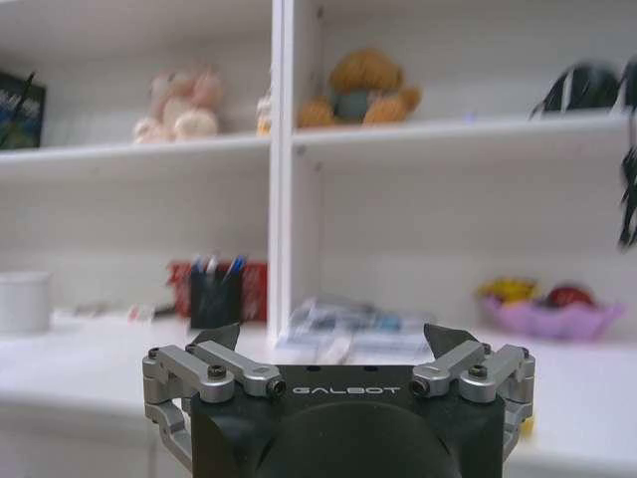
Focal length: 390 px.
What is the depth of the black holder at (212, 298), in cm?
65.8
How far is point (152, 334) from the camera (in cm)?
66.2
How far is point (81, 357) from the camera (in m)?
0.511
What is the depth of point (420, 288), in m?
0.834
